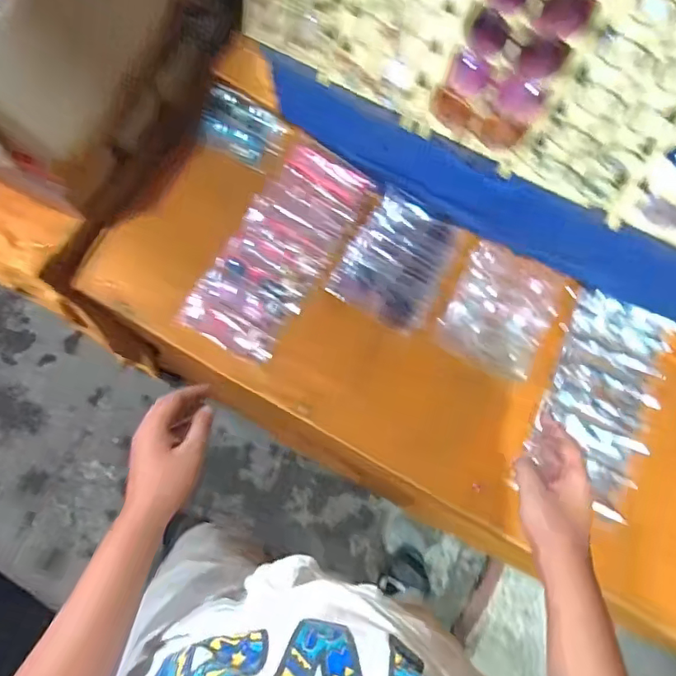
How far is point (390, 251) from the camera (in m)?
0.84
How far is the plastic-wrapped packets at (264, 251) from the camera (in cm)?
85.9
